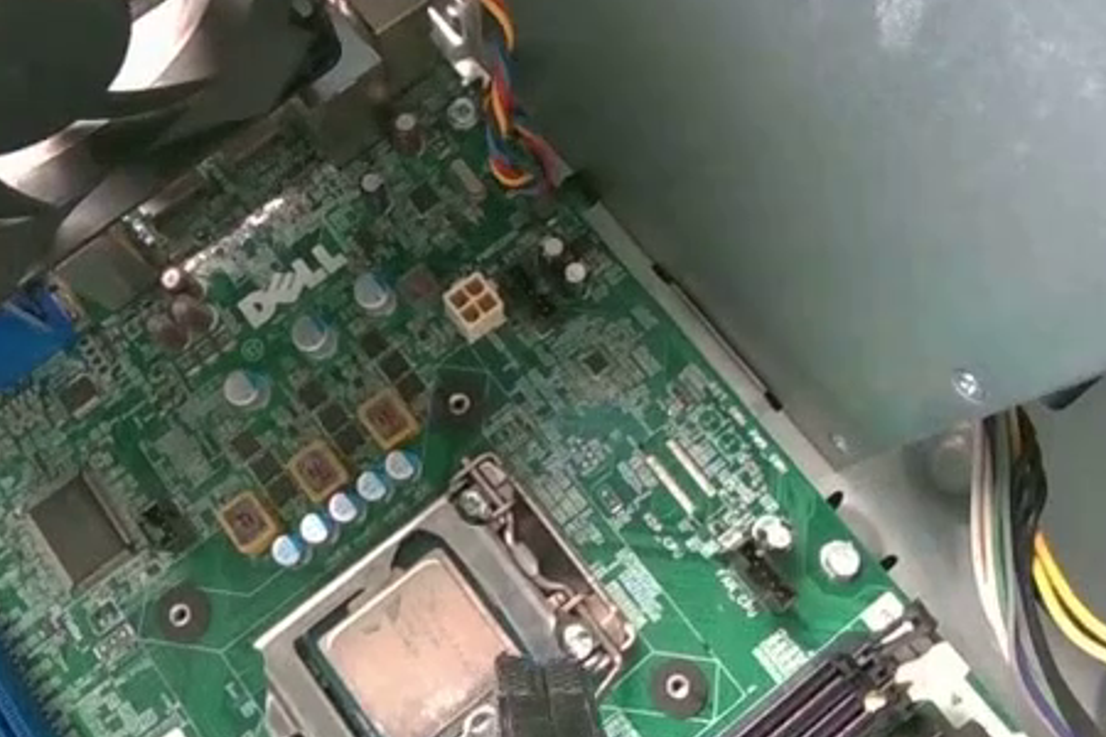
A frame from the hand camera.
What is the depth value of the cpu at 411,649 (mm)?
199
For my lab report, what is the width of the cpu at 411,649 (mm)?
32
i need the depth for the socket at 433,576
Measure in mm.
202
